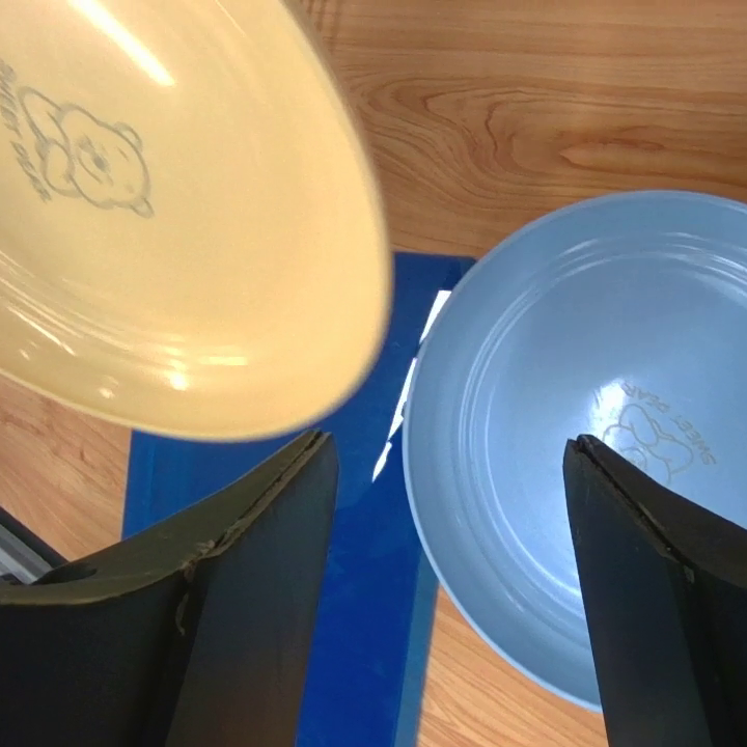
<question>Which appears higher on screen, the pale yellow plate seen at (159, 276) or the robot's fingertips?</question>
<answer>In the photo, the pale yellow plate seen at (159, 276) appears higher than the robot's fingertips.</answer>
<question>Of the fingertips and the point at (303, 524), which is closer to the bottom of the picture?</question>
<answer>The point at (303, 524) is nearer the bottom of the picture than the fingertips.</answer>
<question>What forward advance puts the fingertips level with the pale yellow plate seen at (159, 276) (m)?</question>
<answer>I'd say 0.070 metres.</answer>
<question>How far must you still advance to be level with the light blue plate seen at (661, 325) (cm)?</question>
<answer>The light blue plate seen at (661, 325): 10.0 centimetres.</answer>
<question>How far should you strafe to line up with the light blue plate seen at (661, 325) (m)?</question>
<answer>0.084 metres right or so.</answer>
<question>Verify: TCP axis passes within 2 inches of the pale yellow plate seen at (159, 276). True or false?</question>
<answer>False</answer>
